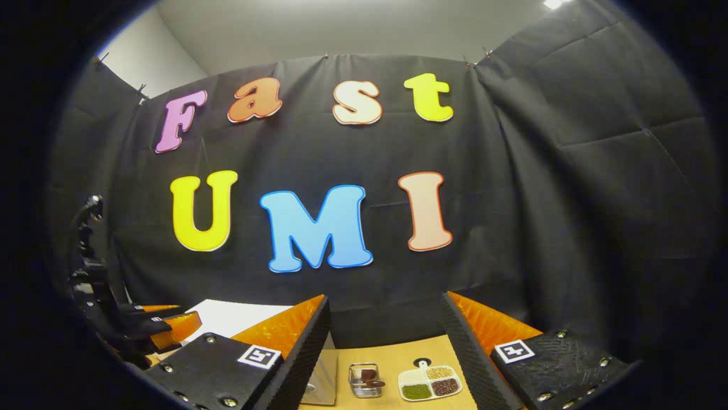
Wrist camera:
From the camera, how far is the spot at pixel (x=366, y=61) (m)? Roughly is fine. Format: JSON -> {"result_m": 0.82}
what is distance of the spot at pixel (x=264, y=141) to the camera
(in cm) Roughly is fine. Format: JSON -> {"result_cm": 71}
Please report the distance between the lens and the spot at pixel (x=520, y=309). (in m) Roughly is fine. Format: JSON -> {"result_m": 0.64}
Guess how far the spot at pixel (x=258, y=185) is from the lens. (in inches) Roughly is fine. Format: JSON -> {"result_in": 27}
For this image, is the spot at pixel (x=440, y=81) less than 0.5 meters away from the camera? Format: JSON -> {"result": false}
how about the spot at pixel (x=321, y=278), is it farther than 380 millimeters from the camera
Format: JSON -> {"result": true}
